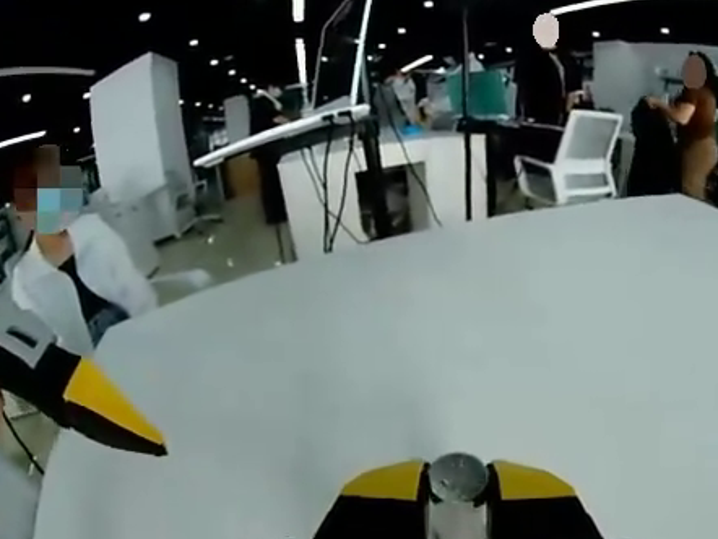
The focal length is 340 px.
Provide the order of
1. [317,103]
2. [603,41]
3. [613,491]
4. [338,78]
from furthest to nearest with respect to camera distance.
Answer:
[603,41] → [317,103] → [338,78] → [613,491]

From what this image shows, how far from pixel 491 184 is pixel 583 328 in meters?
2.036

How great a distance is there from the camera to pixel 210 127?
390.7 cm

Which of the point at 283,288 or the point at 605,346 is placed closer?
the point at 605,346

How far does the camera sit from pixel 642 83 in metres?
3.297

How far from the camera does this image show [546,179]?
179.3 centimetres

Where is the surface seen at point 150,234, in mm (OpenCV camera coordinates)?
(-2362, -445, 3315)

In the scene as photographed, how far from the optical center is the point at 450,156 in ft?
6.070

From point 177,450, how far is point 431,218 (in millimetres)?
1998

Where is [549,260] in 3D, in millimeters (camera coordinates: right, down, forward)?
(204, -14, 330)

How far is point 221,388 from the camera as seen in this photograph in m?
0.242

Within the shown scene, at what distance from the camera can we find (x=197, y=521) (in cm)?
14.0

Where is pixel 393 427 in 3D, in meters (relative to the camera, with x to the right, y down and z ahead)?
(0.017, 0.091, 0.183)

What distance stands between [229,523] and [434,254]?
33.2cm

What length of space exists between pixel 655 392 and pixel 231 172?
450.6cm

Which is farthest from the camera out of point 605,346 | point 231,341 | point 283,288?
point 283,288

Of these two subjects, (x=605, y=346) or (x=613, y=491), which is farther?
(x=605, y=346)

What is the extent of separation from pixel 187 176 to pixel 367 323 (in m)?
4.197

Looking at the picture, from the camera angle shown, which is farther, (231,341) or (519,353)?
(231,341)

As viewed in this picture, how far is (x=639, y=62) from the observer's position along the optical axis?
125.43 inches

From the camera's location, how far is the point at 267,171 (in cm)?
346.1

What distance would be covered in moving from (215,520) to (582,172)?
220.9cm

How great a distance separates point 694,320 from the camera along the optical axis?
191mm
